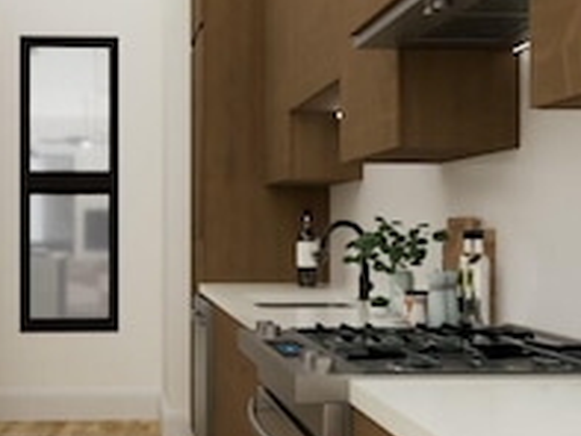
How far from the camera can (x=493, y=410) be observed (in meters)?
1.53

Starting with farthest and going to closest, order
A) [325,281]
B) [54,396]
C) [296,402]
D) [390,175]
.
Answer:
[54,396] → [325,281] → [390,175] → [296,402]

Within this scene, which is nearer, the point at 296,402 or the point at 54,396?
the point at 296,402

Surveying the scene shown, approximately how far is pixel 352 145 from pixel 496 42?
612 mm

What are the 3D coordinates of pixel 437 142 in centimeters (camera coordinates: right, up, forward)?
(38, 20, 272)

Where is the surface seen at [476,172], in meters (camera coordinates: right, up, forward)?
(0.54, 0.14, 3.12)

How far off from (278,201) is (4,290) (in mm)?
2244

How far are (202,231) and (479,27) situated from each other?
102 inches

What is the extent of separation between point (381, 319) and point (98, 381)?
3.47 meters

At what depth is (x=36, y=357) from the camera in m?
6.22

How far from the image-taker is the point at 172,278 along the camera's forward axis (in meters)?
5.43

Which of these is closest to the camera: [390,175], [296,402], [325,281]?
[296,402]

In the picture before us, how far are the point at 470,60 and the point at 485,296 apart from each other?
2.22 feet

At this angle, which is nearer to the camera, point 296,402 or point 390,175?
point 296,402

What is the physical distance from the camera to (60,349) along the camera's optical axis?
624 centimetres

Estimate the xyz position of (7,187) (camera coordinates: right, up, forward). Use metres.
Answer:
(-1.78, 0.20, 6.18)

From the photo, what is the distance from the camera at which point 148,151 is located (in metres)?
6.35

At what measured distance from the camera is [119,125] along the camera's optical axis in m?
6.35

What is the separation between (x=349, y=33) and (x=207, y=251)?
7.48ft

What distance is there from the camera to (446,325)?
2.85 m

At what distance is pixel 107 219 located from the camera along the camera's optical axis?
6.39 metres

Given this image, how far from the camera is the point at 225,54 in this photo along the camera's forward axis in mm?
4758
